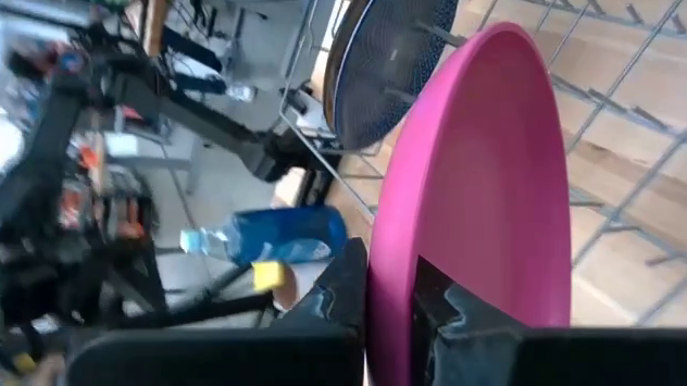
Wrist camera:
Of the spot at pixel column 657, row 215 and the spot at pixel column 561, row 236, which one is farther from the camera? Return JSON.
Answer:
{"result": "spot at pixel column 657, row 215"}
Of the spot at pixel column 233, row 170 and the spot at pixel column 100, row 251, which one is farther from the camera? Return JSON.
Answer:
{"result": "spot at pixel column 233, row 170"}
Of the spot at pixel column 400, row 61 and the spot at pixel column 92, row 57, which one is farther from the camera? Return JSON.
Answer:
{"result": "spot at pixel column 92, row 57"}
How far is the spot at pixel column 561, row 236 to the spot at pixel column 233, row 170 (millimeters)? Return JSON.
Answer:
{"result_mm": 3033}
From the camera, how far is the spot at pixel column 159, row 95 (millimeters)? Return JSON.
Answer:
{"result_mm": 529}
